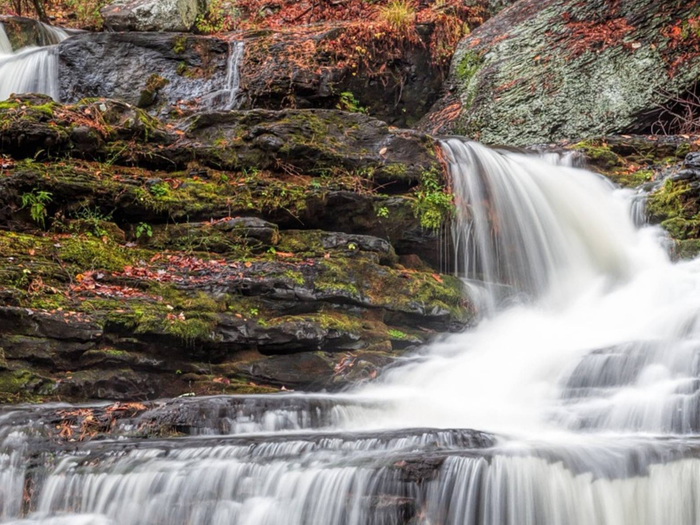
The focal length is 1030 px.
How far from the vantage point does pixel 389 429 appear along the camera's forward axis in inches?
307

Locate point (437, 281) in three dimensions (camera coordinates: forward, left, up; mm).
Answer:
(11565, -950, -223)

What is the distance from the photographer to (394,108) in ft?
60.4

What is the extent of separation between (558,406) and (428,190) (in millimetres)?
3916

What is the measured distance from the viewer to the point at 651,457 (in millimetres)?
6595

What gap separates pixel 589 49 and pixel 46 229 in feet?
31.9

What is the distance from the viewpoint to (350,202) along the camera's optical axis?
38.7 ft

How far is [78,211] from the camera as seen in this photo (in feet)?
36.0

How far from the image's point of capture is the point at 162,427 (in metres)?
7.75

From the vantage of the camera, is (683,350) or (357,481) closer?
(357,481)

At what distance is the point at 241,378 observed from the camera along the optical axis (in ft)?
31.2

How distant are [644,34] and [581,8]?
1431 mm

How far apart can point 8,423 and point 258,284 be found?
342cm

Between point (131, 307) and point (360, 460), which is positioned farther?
point (131, 307)

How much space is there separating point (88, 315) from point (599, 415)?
15.0 ft

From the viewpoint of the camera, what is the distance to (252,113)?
12.9m

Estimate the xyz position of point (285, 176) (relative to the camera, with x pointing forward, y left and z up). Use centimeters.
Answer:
(1211, 77, 99)

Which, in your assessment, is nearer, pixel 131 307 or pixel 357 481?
pixel 357 481

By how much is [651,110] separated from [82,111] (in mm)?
8586

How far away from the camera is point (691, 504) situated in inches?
250

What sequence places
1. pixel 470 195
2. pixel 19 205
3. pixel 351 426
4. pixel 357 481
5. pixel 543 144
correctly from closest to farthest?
pixel 357 481 < pixel 351 426 < pixel 19 205 < pixel 470 195 < pixel 543 144

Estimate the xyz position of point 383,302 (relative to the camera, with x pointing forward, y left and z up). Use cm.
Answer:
(1085, -34, -43)

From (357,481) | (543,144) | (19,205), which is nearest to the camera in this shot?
(357,481)
